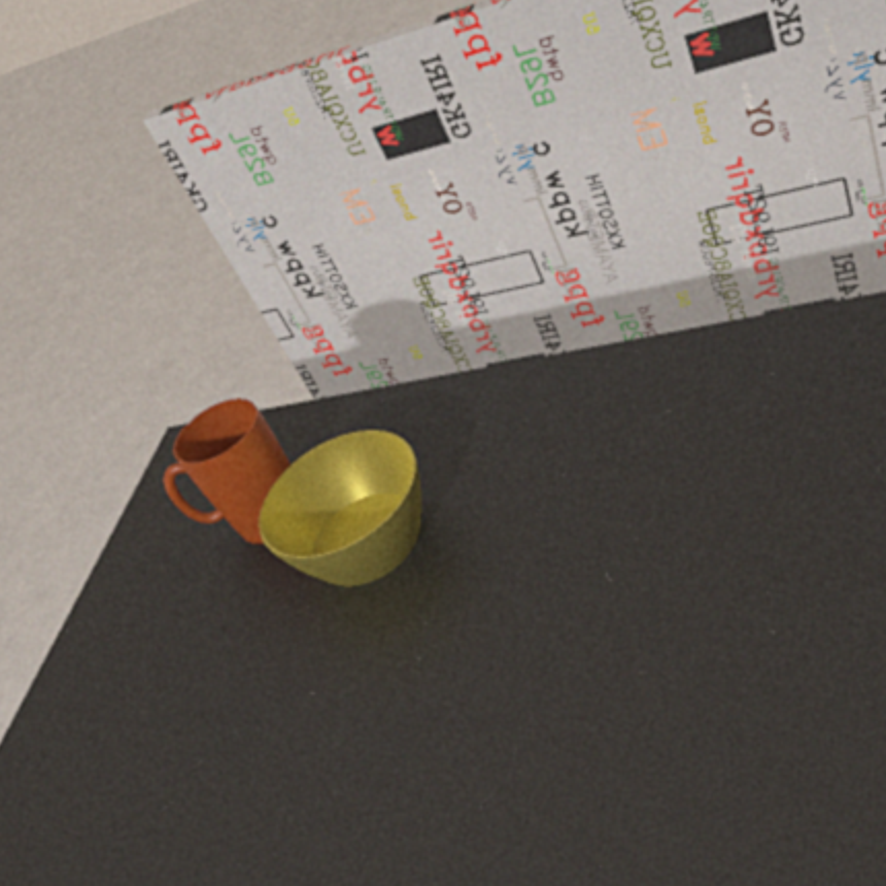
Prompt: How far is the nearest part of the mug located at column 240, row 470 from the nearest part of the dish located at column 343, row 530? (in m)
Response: 0.015

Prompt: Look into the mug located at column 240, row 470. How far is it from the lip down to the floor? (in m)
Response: 0.110

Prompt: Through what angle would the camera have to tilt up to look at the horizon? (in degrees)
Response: 37

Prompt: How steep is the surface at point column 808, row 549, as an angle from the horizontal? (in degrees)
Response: 0

